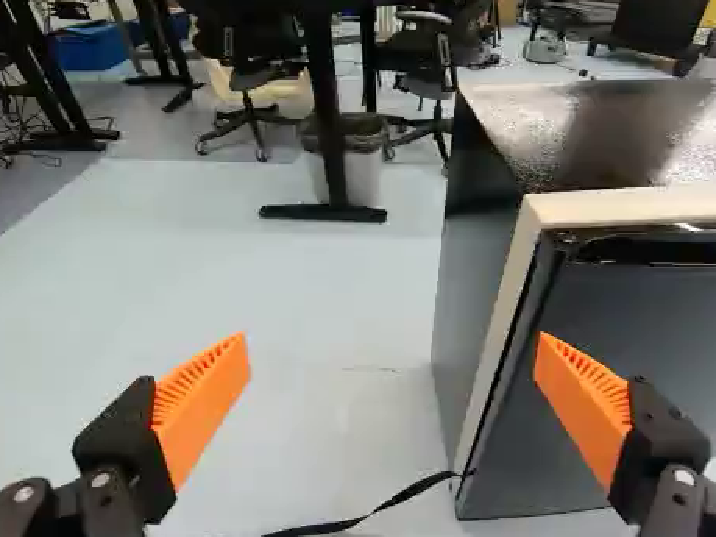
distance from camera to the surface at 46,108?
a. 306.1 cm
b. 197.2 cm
b.

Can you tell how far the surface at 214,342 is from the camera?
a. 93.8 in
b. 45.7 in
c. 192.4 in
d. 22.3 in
b.

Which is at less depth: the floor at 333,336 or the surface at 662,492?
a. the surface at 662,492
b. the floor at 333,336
a.

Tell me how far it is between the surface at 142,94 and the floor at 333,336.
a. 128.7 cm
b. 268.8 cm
b.

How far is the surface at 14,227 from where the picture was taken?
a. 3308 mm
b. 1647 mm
b.

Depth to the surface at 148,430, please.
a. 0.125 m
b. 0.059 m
a.

